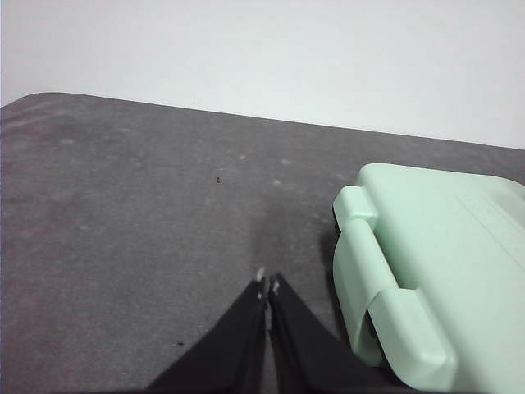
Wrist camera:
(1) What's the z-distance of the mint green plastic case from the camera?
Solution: 9.0 inches
